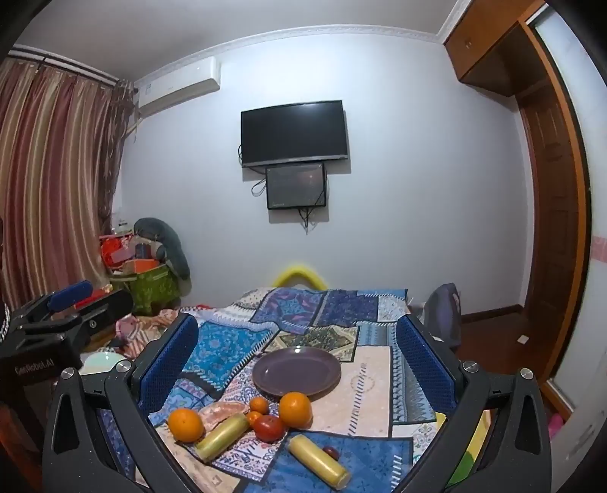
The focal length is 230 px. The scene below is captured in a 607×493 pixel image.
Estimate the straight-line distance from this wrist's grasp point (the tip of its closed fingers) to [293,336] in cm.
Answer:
57.7

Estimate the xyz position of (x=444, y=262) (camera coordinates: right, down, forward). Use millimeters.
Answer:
(1085, 84, 1481)

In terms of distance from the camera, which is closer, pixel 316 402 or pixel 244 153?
pixel 316 402

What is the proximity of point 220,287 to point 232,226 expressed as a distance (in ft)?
1.593

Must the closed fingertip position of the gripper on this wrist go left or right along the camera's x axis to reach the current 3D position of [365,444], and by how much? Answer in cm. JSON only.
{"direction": "right", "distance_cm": 10.8}

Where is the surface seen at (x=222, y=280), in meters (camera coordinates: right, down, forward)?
(-0.573, 0.225, 1.739)

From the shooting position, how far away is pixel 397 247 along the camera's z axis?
4.982 ft

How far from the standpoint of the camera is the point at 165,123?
161.0 centimetres

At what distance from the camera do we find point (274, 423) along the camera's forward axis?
0.297 meters

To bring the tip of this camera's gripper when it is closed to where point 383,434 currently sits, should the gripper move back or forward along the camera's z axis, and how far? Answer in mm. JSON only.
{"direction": "forward", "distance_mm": 149}

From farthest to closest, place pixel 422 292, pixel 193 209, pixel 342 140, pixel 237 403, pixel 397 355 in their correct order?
pixel 193 209, pixel 422 292, pixel 342 140, pixel 397 355, pixel 237 403

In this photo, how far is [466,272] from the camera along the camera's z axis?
1465mm

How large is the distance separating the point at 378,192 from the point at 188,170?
56.49 inches

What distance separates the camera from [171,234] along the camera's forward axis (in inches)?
63.52

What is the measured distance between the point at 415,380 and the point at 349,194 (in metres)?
1.297

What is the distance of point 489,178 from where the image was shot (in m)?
1.309

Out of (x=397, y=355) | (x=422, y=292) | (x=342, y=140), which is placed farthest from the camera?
(x=422, y=292)

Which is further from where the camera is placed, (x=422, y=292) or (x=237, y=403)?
(x=422, y=292)

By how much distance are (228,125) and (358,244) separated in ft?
4.267

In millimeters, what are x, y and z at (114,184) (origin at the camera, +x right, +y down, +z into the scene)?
(-1713, -627, 1645)

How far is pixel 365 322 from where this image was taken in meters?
0.688

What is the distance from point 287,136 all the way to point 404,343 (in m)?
1.564

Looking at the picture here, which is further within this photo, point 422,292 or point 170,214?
point 170,214

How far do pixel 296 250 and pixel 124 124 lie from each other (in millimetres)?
2091

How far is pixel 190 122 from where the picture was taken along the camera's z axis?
1579mm

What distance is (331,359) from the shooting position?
19.77 inches

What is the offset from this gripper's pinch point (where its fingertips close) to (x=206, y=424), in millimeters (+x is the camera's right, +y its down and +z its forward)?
(-162, 273, 181)
